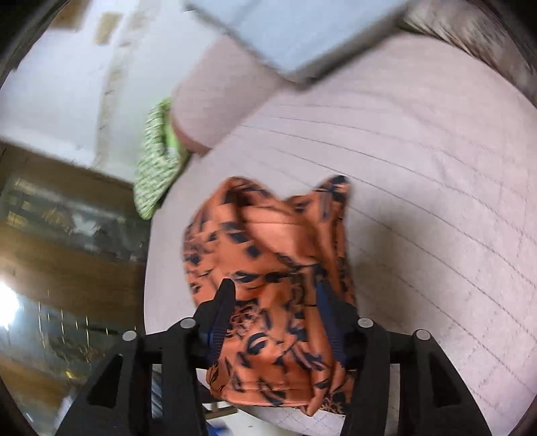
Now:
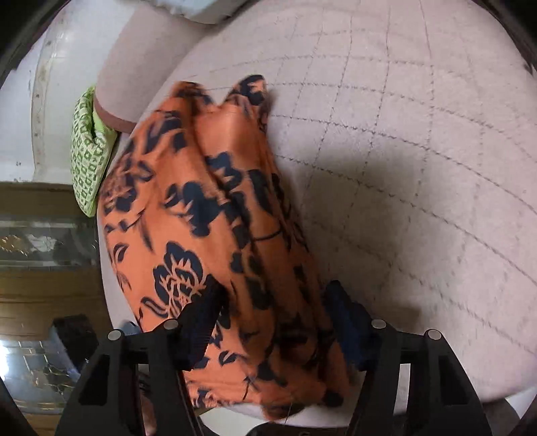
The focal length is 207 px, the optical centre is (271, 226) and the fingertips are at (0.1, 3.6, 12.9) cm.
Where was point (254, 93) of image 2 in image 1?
[338, 192]
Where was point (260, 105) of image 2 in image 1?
[341, 201]
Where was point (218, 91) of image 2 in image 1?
[298, 161]
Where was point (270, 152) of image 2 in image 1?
[343, 238]
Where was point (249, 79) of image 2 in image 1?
[335, 180]
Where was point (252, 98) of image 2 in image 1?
[335, 195]
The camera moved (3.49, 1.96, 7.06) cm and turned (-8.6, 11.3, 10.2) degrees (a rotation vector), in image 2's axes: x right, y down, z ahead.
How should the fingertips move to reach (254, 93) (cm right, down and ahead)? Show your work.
Same point in image 1: (338, 192)
Lens distortion: too large to triangulate
Depth by eye ≈ 12.8 cm
Right of the camera ≈ -1.3 cm
Down from the camera ≈ -9.7 cm
Offset = (right, down, depth) - fingertips = (-1.3, -9.7, 12.8) - (0.1, 3.6, 12.9) = (-1.4, -13.3, -0.1) cm
Between the fingers? no
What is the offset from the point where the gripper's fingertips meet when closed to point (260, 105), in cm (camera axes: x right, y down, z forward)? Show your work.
Same point in image 1: (341, 201)
Lens distortion: too large to triangulate
Depth by eye ≈ 13.1 cm
Right of the camera ≈ -0.8 cm
Down from the camera ≈ -8.8 cm
Offset = (right, down, depth) - fingertips = (-0.8, -8.8, 13.1) - (0.1, 3.6, 12.9) = (-0.9, -12.4, 0.2) cm
Between the fingers? no
